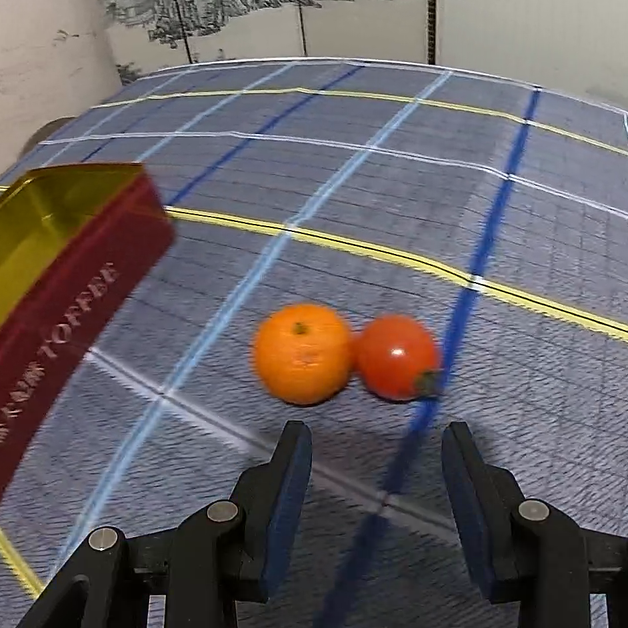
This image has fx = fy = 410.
If someone looks at a mirrored copy of this photo, which side, left or right, should they search for the tin at (43, 355)? -> right
Turning the image 90 degrees clockwise, in which half would the blue plaid cloth at (577, 247) land, top or bottom? -> bottom
